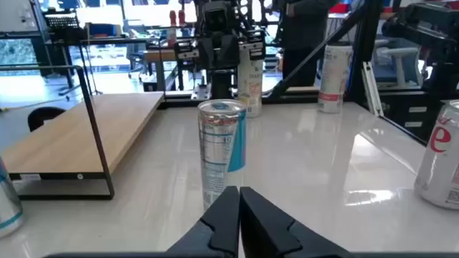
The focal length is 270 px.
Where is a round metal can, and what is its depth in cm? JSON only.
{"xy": [446, 181], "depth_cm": 33.0}
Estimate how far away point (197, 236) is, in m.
0.065
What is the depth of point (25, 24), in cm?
349.3
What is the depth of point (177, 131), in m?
0.609
